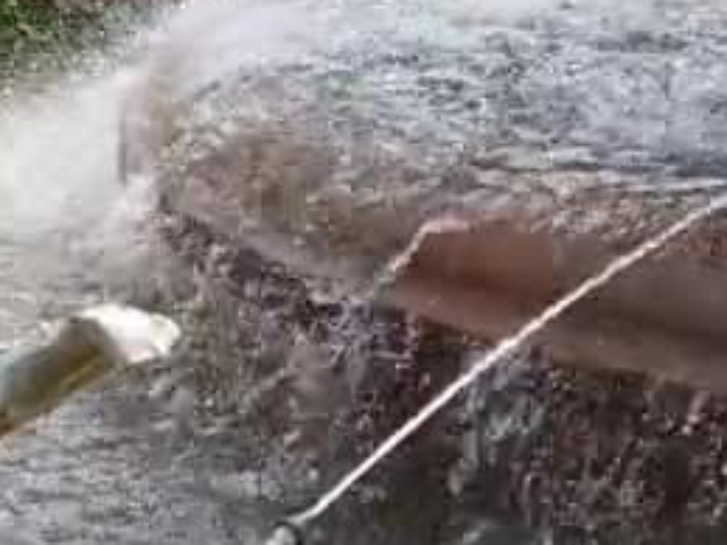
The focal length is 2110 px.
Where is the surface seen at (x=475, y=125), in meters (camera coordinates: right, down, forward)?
(0.18, -0.24, 3.41)

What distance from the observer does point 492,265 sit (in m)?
3.01

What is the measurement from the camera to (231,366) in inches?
142

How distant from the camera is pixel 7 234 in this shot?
4.53 meters

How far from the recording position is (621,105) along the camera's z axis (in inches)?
139

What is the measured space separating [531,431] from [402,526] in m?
0.26

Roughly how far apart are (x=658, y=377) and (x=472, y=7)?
164cm

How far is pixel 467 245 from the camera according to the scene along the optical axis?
304cm

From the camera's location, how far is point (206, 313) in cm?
368

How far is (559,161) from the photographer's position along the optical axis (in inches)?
126

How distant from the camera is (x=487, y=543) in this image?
10.1 ft

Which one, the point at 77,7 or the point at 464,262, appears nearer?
the point at 464,262

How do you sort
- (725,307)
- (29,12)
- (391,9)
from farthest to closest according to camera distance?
1. (29,12)
2. (391,9)
3. (725,307)

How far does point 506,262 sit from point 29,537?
2.71 ft

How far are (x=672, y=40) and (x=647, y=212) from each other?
3.55 ft

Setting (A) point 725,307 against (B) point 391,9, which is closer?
(A) point 725,307

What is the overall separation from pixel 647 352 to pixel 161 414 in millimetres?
1048

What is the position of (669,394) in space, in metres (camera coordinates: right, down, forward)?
(0.41, 0.16, 2.85)

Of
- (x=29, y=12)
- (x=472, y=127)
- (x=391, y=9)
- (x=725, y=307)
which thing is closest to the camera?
(x=725, y=307)

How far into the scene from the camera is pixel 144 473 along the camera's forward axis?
3.37 metres

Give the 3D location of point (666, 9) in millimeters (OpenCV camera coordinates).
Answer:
(608, -526, 4269)

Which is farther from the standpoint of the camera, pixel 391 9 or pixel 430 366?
pixel 391 9

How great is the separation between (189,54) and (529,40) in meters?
0.76
